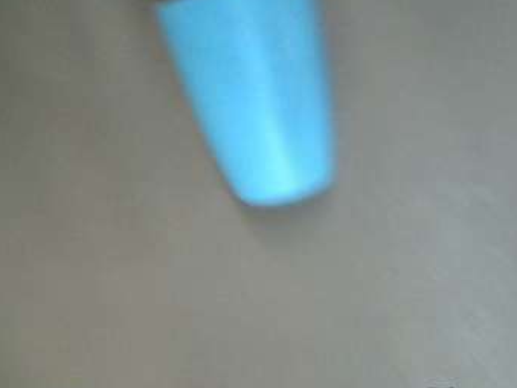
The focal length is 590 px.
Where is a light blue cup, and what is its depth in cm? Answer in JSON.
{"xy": [244, 37], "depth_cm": 26.2}
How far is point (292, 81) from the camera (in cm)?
27.5
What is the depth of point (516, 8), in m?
0.319
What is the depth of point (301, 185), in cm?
29.6
